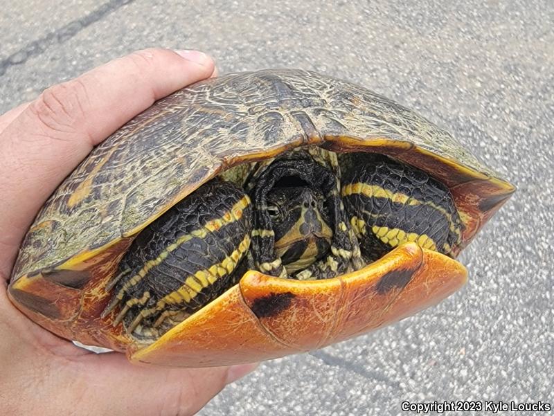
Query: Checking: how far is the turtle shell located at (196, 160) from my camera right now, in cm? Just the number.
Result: 29.3
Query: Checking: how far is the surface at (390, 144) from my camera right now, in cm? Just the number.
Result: 30.2
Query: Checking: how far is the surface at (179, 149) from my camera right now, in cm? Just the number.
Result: 30.3
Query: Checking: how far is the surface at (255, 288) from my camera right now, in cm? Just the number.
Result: 28.2
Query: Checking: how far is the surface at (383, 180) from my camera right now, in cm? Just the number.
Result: 31.6
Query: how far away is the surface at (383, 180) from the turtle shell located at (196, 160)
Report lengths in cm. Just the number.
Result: 6.7
